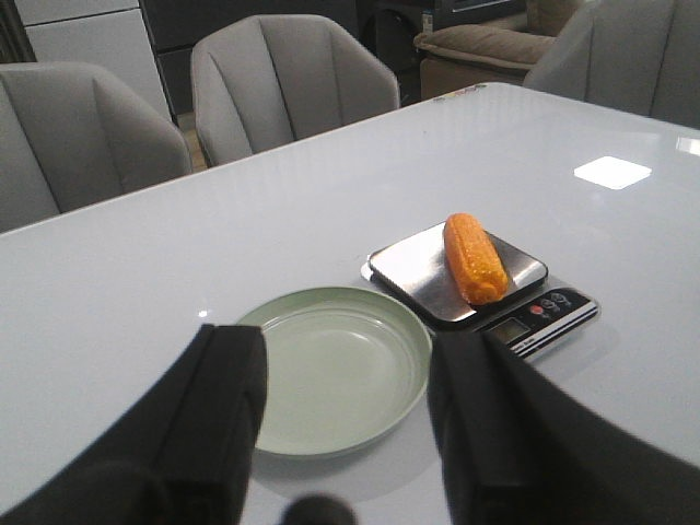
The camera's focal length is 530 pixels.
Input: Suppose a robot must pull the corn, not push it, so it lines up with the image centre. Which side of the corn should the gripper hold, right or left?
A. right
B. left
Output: B.
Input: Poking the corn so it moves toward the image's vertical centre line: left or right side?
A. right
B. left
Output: A.
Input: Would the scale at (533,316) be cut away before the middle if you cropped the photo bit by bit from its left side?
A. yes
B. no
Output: B.
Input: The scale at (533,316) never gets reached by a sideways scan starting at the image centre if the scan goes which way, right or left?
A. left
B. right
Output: A.
